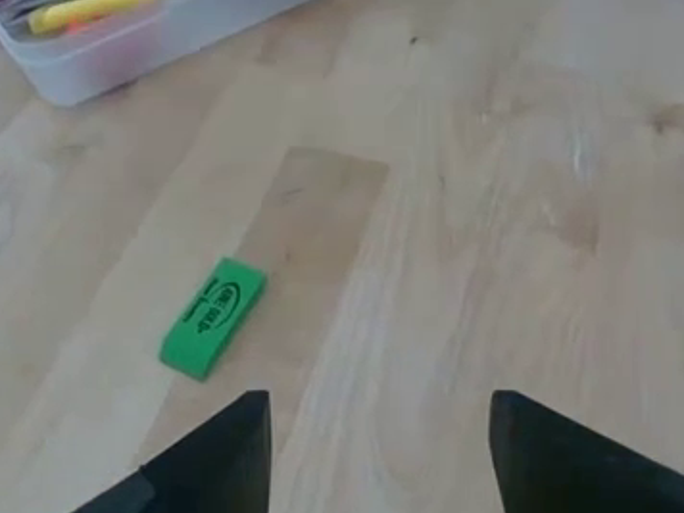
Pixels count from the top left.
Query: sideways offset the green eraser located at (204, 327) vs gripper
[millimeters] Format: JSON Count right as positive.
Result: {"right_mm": -56}
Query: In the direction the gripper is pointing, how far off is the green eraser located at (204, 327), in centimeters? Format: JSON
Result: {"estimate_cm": 12.0}
